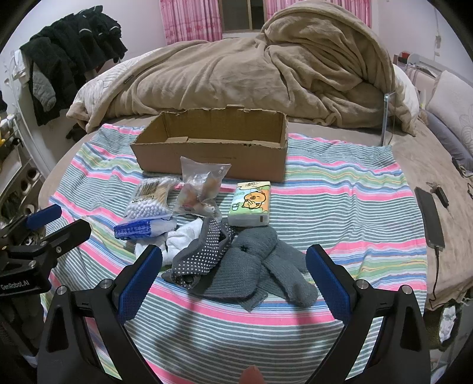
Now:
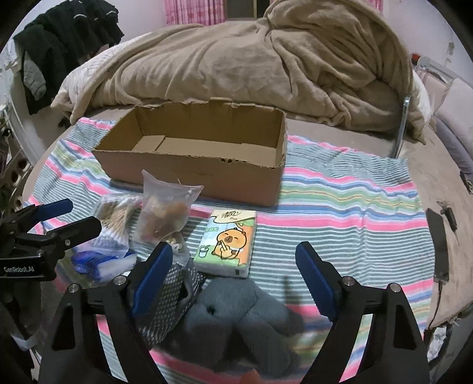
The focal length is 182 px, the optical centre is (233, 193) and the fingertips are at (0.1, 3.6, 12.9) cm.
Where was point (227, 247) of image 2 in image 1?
[253, 202]
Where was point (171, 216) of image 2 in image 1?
[207, 186]
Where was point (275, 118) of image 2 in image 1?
[278, 119]
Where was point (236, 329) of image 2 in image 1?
[264, 264]
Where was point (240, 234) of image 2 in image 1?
[260, 194]
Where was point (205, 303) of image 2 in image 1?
[239, 245]
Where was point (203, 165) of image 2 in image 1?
[230, 151]
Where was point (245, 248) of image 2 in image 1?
[265, 202]
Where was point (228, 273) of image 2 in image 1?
[254, 223]
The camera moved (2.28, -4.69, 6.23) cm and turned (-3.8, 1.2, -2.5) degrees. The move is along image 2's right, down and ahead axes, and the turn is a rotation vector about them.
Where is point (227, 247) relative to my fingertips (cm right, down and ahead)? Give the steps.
In image 1: (253, 202)
Lens distortion: small
Without the rotation = (253, 202) rotated by (3.8, -1.2, 2.5) degrees = (249, 191)
Parallax in y = 191 - 247 = -56 px
Pixels from centre = 191 - 193 = -2 px
Depth = (focal length * move down - pixels from centre * move ahead) / parallax = (182 * (-4.69) - (-2) * 6.23) / (-56) = (-853.58 - (-12.46)) / (-56) = -841.12 / (-56) = 15.0 cm
Right of the camera = (x - centre x) * depth / focal length = (227 - 233) * 15.0 / 182 = -0.5 cm
Down from the camera = (y - centre y) * depth / focal length = (247 - 193) * 15.0 / 182 = 4.5 cm
Offset = (right, down, depth) - fingertips = (-0.5, 4.5, 15.0) - (0.1, 3.6, 12.9) = (-0.6, 0.9, 2.1) cm
Between the fingers? no
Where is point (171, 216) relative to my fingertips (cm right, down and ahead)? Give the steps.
In image 1: (207, 186)
Lens distortion: small
Without the rotation = (207, 186) rotated by (3.8, -1.2, 2.5) degrees = (204, 173)
Parallax in y = 173 - 216 = -43 px
Pixels from centre = 173 - 193 = -20 px
Depth = (focal length * move down - pixels from centre * move ahead) / parallax = (182 * (-4.69) - (-20) * 6.23) / (-43) = (-853.58 - (-124.6)) / (-43) = -728.98 / (-43) = 17.0 cm
Right of the camera: about -6.0 cm
Down from the camera: about 2.2 cm
Offset = (right, down, depth) - fingertips = (-6.0, 2.2, 17.0) - (0.1, 3.6, 12.9) = (-6.1, -1.4, 4.1) cm
Between the fingers? no
